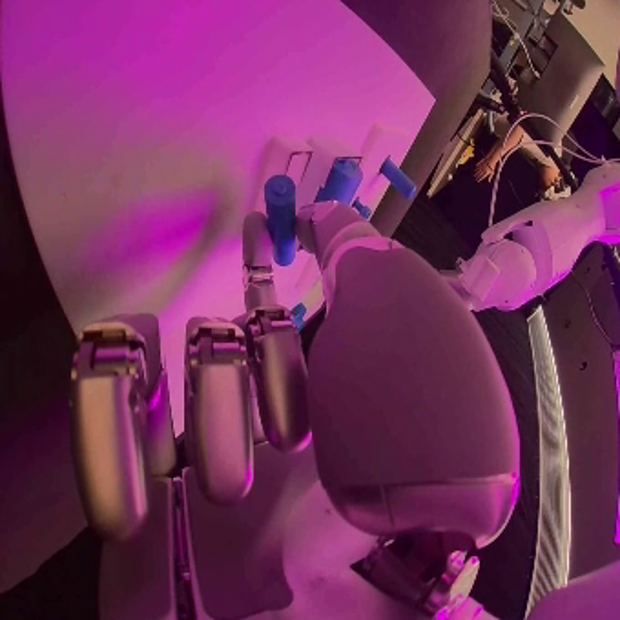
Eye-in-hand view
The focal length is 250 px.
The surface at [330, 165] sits 0.138 m from the camera.
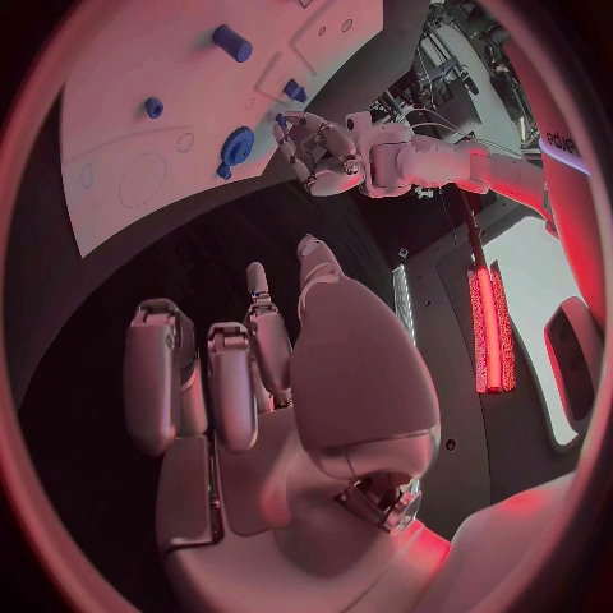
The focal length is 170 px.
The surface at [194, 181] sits 0.210 m from the camera.
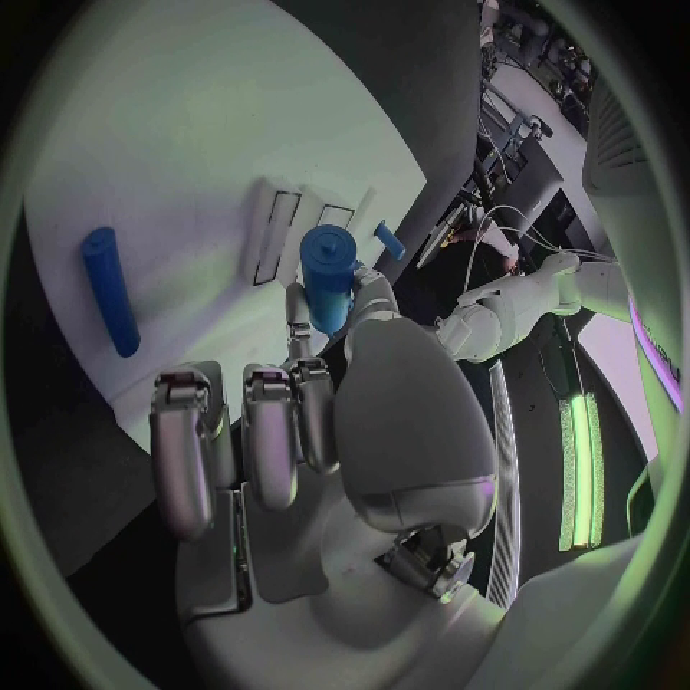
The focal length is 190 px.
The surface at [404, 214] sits 0.280 m from the camera.
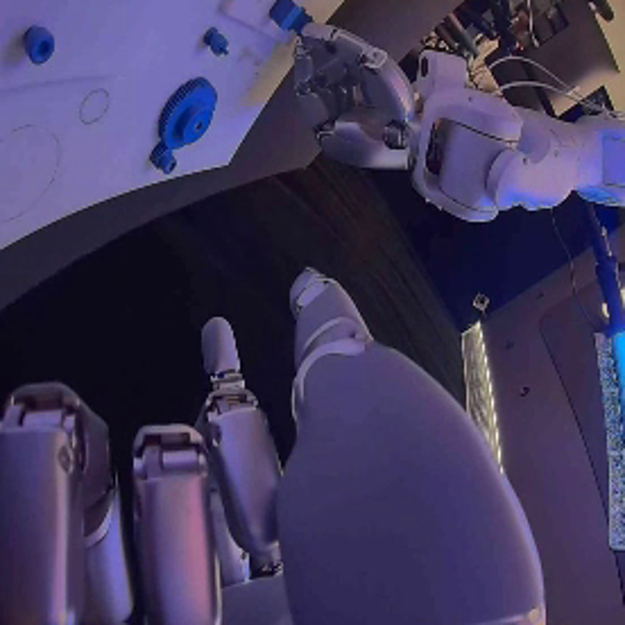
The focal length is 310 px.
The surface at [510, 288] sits 2.864 m from the camera.
